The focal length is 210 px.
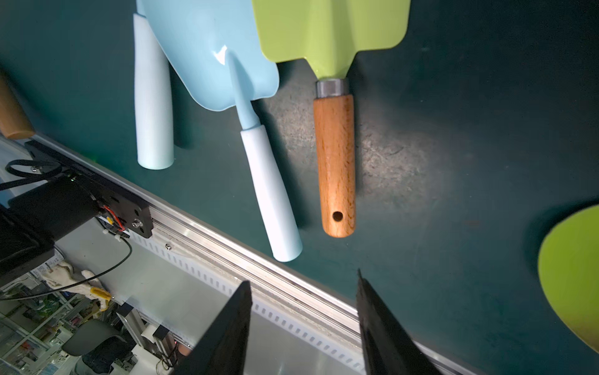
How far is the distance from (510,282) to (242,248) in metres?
0.234

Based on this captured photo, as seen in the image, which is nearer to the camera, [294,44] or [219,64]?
[294,44]

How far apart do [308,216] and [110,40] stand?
202 millimetres

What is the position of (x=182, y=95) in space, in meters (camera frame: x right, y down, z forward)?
(-0.092, -0.059, 0.165)

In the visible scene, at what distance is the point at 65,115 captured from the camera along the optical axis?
0.234m

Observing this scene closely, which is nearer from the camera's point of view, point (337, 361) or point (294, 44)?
point (294, 44)

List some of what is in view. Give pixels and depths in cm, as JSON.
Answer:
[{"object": "wooden handle", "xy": [335, 162], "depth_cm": 11.9}, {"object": "pale blue handle", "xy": [272, 195], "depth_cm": 15.3}]

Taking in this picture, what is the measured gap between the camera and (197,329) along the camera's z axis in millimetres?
466

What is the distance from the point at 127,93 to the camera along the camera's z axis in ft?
0.604

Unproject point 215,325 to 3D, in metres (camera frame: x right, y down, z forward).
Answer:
(-0.028, 0.047, 0.071)

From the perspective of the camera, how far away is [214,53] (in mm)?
127

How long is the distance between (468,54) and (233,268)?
0.955ft

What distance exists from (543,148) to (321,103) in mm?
113

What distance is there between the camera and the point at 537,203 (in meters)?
0.118

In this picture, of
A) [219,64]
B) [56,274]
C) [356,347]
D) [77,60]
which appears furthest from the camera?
[56,274]

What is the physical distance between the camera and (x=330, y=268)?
0.210 metres

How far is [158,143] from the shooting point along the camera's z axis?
0.535 feet

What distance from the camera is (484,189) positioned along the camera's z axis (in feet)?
0.407
